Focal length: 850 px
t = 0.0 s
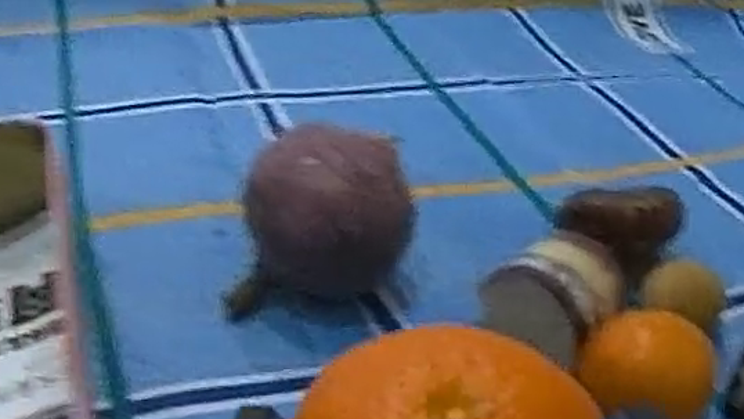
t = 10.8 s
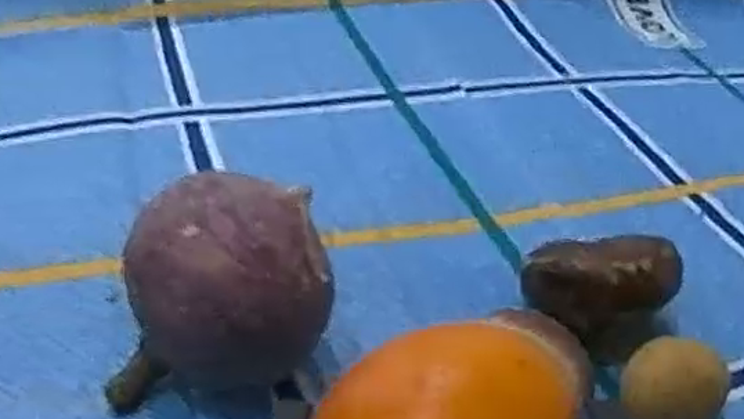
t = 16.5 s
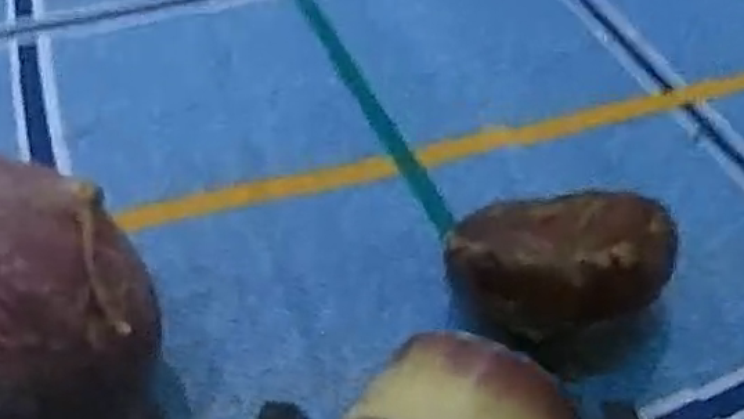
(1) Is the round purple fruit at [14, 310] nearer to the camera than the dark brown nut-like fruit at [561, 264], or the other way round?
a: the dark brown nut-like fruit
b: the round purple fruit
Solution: b
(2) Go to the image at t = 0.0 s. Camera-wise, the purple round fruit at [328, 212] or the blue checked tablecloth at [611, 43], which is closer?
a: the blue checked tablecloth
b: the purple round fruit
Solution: b
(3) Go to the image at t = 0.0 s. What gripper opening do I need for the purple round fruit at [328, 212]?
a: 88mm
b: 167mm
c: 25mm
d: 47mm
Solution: d
